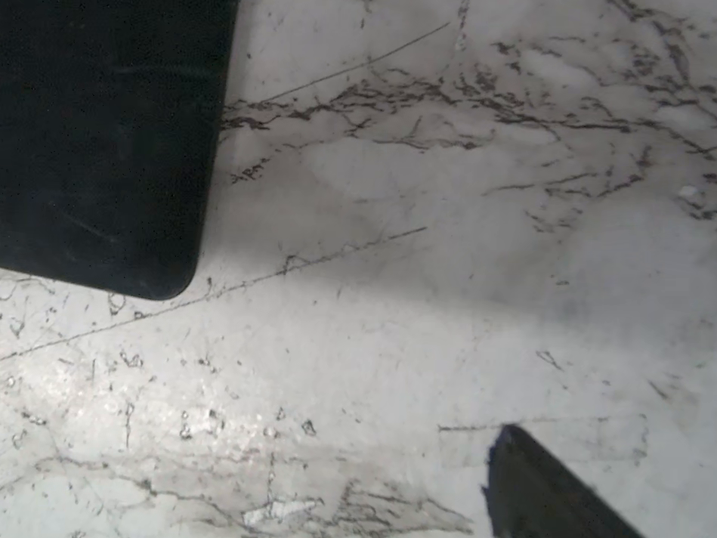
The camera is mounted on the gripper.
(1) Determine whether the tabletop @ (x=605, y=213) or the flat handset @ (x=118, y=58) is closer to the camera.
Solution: flat handset
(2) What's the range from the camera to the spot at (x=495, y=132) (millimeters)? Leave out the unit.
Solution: 155
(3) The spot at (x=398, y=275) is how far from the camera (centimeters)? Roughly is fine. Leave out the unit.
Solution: 16
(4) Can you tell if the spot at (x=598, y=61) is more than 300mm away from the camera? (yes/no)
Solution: No.
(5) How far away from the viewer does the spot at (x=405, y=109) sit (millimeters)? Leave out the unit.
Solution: 149
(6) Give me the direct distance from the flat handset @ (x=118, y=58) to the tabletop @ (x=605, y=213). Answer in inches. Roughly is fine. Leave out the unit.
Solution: 6
